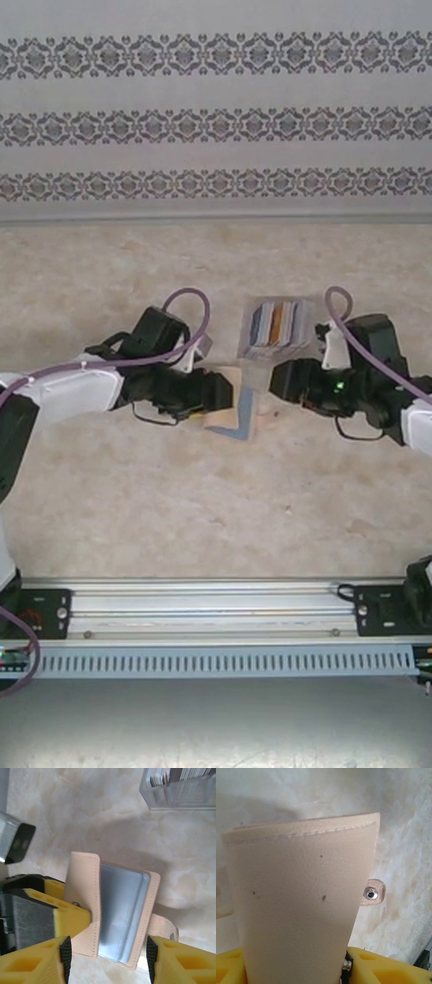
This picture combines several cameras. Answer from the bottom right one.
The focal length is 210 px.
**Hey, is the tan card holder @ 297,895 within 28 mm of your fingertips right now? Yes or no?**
no

